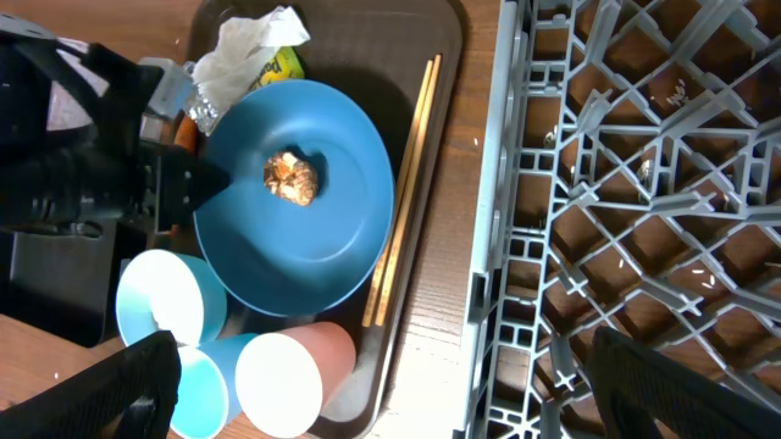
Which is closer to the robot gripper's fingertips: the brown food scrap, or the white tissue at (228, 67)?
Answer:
The brown food scrap
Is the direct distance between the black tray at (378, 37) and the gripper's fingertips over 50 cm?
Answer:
No
